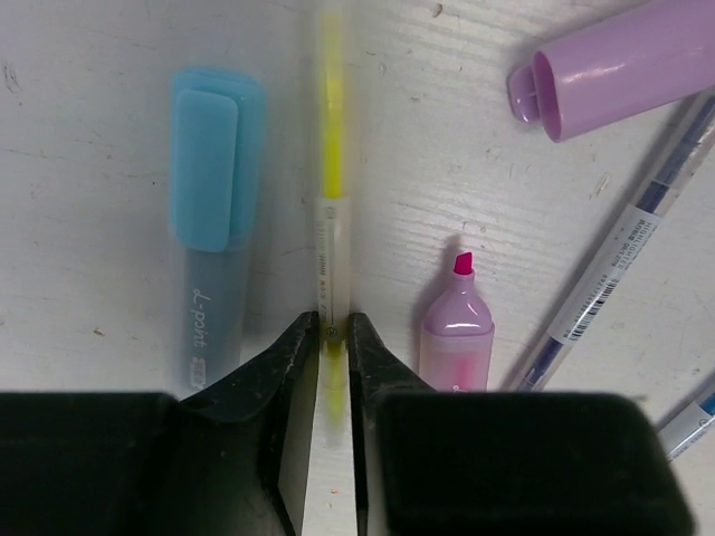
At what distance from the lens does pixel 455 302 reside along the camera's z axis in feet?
0.45

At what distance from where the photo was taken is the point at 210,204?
11.4cm

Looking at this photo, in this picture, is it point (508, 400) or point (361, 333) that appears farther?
point (361, 333)

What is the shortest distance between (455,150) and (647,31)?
4.9 cm

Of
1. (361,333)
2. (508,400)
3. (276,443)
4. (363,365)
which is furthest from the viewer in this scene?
(361,333)

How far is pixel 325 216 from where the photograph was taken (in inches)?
5.11

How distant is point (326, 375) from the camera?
15.7 cm

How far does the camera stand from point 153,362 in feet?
0.52

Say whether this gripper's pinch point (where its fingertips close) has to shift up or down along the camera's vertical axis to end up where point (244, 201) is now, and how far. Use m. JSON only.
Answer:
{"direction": "up", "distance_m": 0.036}

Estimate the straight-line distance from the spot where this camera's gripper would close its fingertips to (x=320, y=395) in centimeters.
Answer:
3.2

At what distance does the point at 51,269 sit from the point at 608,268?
177 millimetres

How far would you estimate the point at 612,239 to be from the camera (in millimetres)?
134

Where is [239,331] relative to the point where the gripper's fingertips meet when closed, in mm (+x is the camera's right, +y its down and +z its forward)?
(-32, 3, -1)

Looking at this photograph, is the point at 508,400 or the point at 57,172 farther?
the point at 57,172

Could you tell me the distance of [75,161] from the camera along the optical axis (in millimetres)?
125

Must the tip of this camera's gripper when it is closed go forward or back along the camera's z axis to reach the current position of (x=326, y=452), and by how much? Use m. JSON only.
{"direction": "forward", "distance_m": 0.030}

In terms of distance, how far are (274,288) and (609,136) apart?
0.11 metres

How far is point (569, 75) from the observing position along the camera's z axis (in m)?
0.10

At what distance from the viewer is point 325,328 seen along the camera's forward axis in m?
0.15

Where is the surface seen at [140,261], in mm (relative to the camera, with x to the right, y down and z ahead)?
(-67, -3, 140)

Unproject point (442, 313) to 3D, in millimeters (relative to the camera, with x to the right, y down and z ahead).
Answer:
(29, 13, 138)

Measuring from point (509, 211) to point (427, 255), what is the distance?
28mm

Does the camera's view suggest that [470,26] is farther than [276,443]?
Yes

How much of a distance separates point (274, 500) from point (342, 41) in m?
0.10

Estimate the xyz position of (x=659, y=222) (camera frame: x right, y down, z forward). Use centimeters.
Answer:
(9.0, -1.4, 12.6)

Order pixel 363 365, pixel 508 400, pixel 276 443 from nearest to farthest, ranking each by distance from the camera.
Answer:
pixel 508 400 → pixel 276 443 → pixel 363 365

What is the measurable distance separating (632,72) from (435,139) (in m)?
0.05
